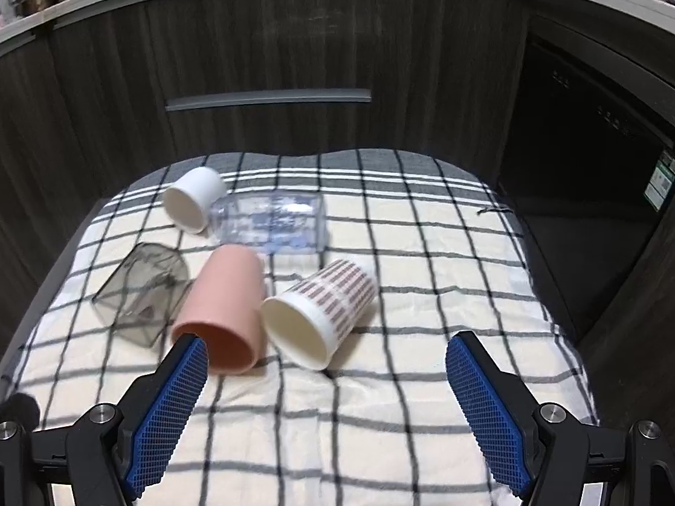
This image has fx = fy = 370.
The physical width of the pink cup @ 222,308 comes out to 6.5 cm.
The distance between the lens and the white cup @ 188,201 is 41.4 cm.
